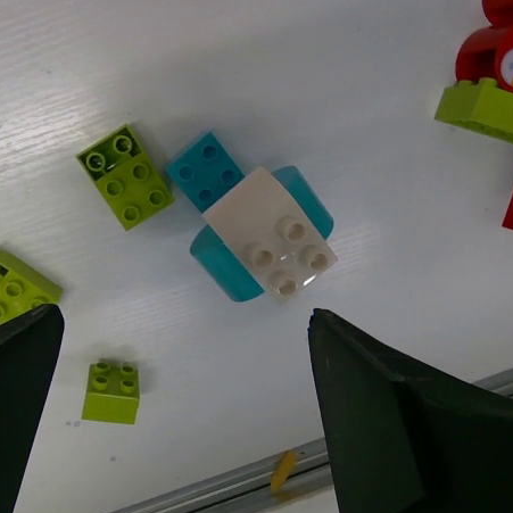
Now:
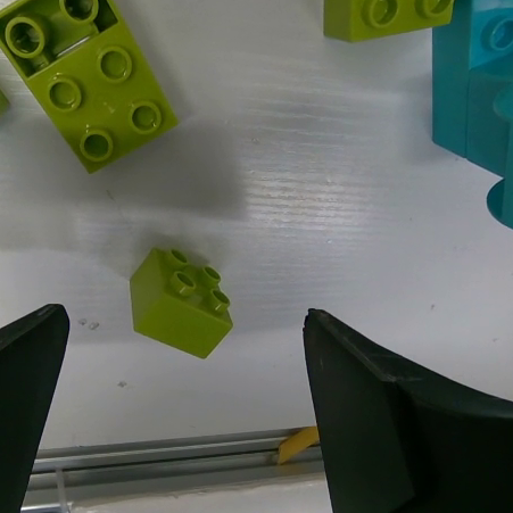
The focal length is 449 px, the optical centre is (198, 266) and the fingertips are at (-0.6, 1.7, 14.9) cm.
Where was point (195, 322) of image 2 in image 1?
[115, 403]
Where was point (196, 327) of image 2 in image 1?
[118, 406]
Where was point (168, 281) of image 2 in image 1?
[91, 383]
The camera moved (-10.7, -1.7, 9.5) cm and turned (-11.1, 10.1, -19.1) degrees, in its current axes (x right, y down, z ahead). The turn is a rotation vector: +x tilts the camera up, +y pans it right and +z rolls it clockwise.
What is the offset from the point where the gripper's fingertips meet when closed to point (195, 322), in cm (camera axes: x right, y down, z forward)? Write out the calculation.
Same point in image 1: (115, 403)
Lens distortion: small
Corrected for the turn = (115, 403) rotated by (11.1, -10.1, 19.1) degrees = (7, 270)
Shift in x = 7 - 195 = -188 px
Pixels from centre = 7 - 198 = -191 px
Depth = (focal length × move right - pixels from centre × move ahead) / shift = (449 × (-10.7) - (-191) × 9.5) / (-188) = (-4804.3 - (-1814.5)) / (-188) = -2989.8 / (-188) = 15.9 cm
Right of the camera = (x - centre x) × depth / focal length = (195 - 198) × 15.9 / 449 = -0.1 cm
Down from the camera = (y - centre y) × depth / focal length = (322 - 266) × 15.9 / 449 = 2.0 cm
From the fingertips = (right, down, depth) - fingertips = (-0.1, 2.0, 15.9) - (-0.6, 1.7, 14.9) = (0.5, 0.3, 1.0) cm
Is that point where the fingertips would close? yes
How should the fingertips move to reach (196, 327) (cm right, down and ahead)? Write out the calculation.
Same point in image 1: (118, 406)
Lens distortion: small
Corrected for the turn = (118, 406) rotated by (11.1, -10.1, 19.1) degrees = (10, 274)
Shift in x = 10 - 196 = -186 px
Pixels from centre = 10 - 198 = -188 px
Depth = (focal length × move right - pixels from centre × move ahead) / shift = (449 × (-10.7) - (-188) × 9.5) / (-186) = (-4804.3 - (-1786)) / (-186) = -3018.3 / (-186) = 16.2 cm
Right of the camera = (x - centre x) × depth / focal length = (196 - 198) × 16.2 / 449 = -0.1 cm
Down from the camera = (y - centre y) × depth / focal length = (327 - 266) × 16.2 / 449 = 2.2 cm
From the fingertips = (right, down, depth) - fingertips = (-0.1, 2.2, 16.2) - (-0.6, 1.7, 14.9) = (0.5, 0.5, 1.3) cm
Is that point where the fingertips would close? maybe
